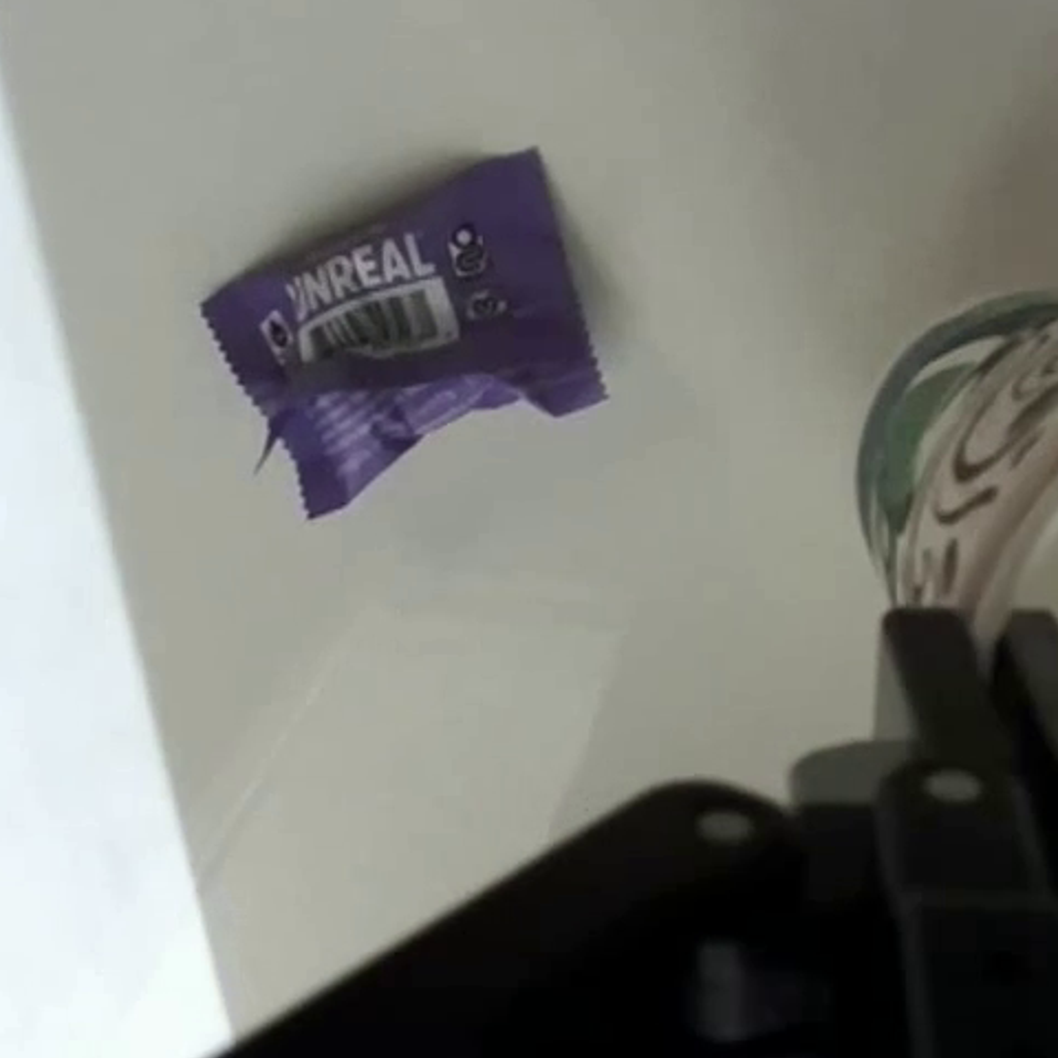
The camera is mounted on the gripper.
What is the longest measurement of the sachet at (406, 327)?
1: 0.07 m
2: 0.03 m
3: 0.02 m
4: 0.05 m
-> 1
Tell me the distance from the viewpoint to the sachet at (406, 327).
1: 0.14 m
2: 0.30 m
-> 2
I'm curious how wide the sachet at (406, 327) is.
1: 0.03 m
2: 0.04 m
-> 2
